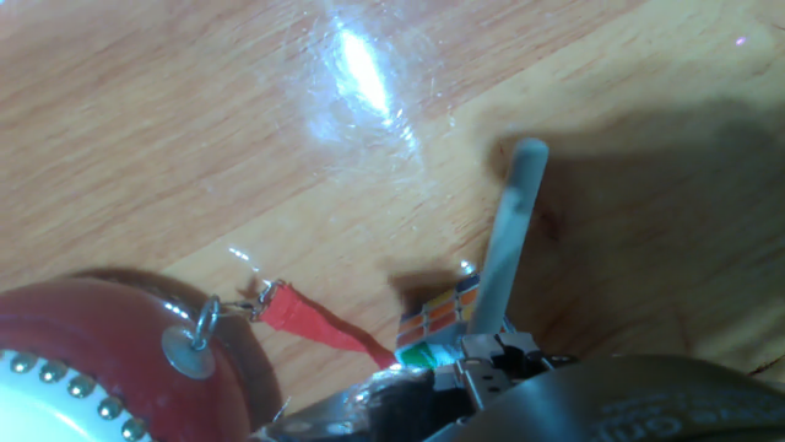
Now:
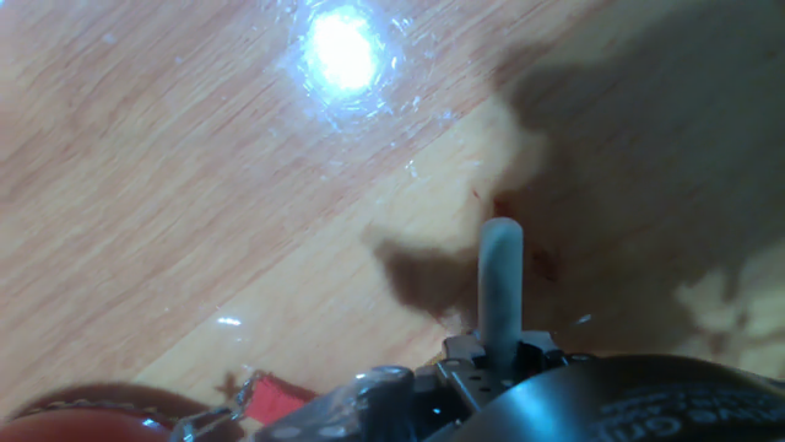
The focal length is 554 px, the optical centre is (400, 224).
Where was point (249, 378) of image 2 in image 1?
[270, 286]
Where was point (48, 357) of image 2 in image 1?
[90, 237]
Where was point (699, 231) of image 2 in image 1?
[683, 214]
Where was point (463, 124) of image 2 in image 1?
[501, 88]
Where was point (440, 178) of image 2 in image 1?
[474, 131]
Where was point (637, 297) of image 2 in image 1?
[623, 265]
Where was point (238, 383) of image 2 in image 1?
[259, 289]
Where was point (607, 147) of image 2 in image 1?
[618, 128]
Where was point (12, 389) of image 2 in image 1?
[48, 263]
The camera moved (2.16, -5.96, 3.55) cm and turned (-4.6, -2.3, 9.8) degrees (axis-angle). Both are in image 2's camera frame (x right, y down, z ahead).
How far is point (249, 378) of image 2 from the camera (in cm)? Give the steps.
In image 1: (270, 286)
Lens distortion: small
With the camera's turn undone = (270, 286) rotated by (4.6, 2.3, -9.8) degrees = (302, 260)
Shift in y = 260 - 378 = -118 px
Pixels from centre = 260 - 224 = 36 px
Depth = (focal length * move down - pixels from centre * move ahead) / shift = (554 * (-5.96) - 36 * 3.55) / (-118) = (-3301.84 - 127.8) / (-118) = -3429.64 / (-118) = 29.1 cm
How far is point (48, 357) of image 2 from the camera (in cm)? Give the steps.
In image 1: (90, 237)
Lens distortion: small
With the camera's turn undone = (90, 237) rotated by (4.6, 2.3, -9.8) degrees = (122, 242)
Shift in y = 242 - 357 = -115 px
Pixels from centre = 242 - 224 = 18 px
Depth = (focal length * move down - pixels from centre * move ahead) / shift = (554 * (-5.96) - 18 * 3.55) / (-115) = (-3301.84 - 63.9) / (-115) = -3365.74 / (-115) = 29.3 cm
